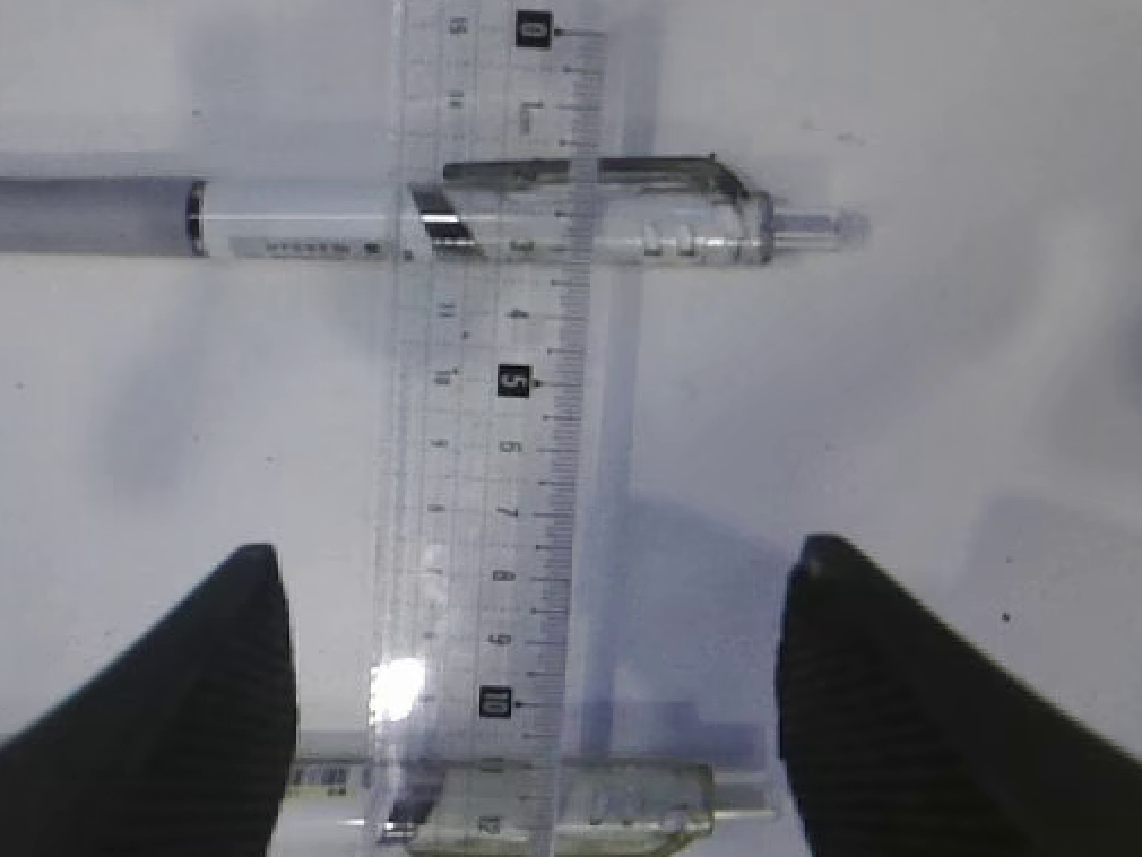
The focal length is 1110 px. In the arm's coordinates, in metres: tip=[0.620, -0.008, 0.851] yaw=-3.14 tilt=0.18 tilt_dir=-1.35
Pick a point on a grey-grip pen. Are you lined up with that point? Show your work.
Grey-grip pen: pixel (308, 215)
Spot straight below the gripper: (535, 431)
Offset right in the image ≈ -0.034 m
Offset up in the image ≈ 0.031 m
Image right, in the arm's axes = (cos(yaw), sin(yaw)) = (cos(-3.14), sin(-3.14)) = (-1.000, -0.002)
Image up, in the arm's axes = (-sin(yaw), cos(yaw)) = (0.002, -1.000)
Move = offset right · image right + offset up · image up = -0.034 · (-1.000, -0.002) + 0.031 · (0.002, -1.000) = (0.034, -0.031) m
Target = tip + move = (0.620, -0.008) + (0.034, -0.031) = (0.654, -0.039) m
Length of the move = √(0.034² + (-0.031)²) = 0.046 m
Lined up (within 0.02 m)? 0.046 ≥ 0.02, so no
